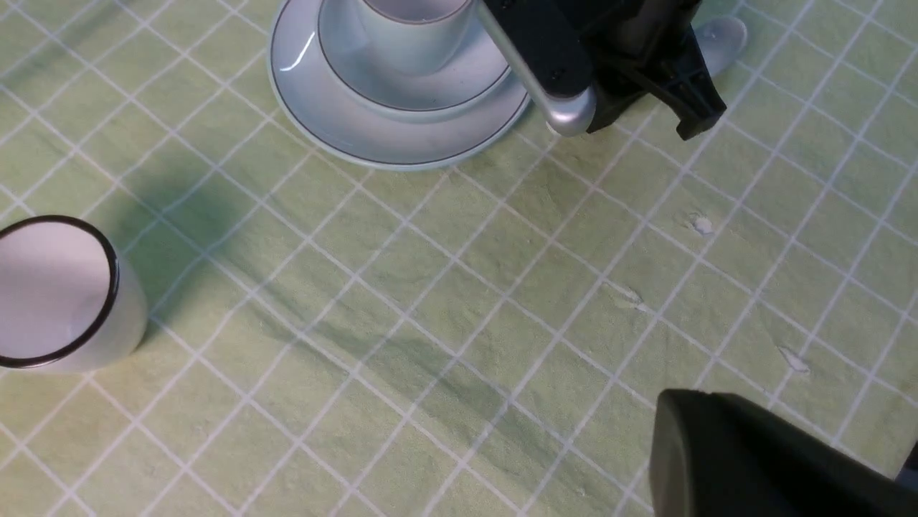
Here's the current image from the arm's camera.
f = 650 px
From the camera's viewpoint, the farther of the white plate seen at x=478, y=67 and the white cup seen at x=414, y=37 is the white plate.
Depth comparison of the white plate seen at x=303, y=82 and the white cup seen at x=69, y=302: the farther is the white plate.
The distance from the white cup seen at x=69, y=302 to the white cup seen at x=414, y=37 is 244 mm.
